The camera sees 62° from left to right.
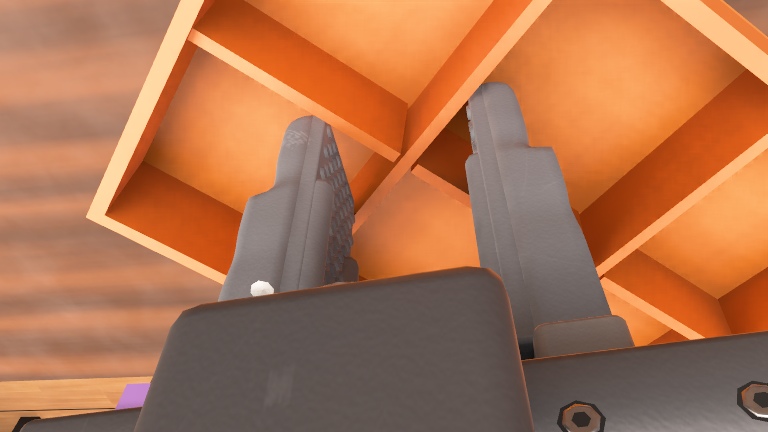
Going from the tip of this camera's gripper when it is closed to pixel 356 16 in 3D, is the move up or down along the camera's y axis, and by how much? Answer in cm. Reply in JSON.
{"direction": "up", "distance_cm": 3.2}

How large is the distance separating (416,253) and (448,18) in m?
0.077

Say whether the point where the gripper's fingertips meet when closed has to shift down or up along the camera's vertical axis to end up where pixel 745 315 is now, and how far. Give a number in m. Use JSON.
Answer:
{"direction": "down", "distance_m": 0.046}

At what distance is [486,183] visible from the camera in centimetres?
11.7

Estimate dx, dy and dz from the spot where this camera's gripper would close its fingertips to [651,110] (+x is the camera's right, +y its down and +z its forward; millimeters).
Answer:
(63, -10, 6)

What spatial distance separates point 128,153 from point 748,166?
0.527ft

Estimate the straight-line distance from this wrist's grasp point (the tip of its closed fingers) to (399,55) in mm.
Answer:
24

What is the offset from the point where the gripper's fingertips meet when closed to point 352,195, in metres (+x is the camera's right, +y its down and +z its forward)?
(-0.014, 0.011, 0.020)

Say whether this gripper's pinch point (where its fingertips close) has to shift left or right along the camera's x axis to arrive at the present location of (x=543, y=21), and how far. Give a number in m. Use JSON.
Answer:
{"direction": "right", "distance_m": 0.032}

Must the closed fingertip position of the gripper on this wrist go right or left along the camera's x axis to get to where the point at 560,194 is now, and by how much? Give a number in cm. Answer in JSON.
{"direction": "right", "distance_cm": 2.5}

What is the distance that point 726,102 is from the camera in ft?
0.506

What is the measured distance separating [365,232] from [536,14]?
93 millimetres

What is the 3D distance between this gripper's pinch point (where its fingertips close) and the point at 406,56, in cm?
2.4

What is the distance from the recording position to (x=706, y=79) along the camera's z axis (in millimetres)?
157

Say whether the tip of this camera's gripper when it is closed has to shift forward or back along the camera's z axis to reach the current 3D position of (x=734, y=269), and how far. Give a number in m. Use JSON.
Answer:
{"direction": "forward", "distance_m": 0.036}

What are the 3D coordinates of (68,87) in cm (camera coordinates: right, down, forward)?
(-17.5, -7.1, 35.5)

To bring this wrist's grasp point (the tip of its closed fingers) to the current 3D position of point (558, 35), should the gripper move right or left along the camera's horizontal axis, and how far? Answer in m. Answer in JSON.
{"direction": "right", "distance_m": 0.036}

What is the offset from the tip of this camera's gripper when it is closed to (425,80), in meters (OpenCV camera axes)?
(0.005, -0.018, 0.007)

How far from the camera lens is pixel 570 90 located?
162mm

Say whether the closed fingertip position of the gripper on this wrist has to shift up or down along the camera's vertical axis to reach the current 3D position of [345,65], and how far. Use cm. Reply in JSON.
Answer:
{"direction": "up", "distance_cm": 2.2}
